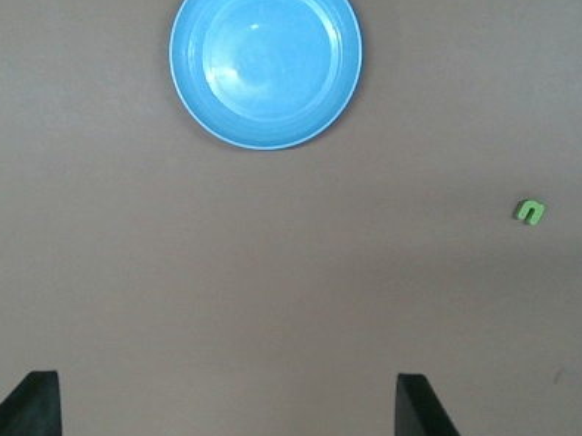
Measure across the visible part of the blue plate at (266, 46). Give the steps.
Real size ≈ 19.8 cm
Edges: (171, 52), (360, 52)
Size in the image = 360 − 171 = 189 px
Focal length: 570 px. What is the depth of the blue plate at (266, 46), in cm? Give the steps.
Distance = focal length × real size ÷ size in the image = 570 × 19.8 ÷ 189 = 59.7 cm
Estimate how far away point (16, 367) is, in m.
0.657
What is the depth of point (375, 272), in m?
0.634
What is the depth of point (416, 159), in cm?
61.9
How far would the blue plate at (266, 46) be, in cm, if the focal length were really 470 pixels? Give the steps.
Distance = focal length × real size ÷ size in the image = 470 × 19.8 ÷ 189 = 49.2 cm
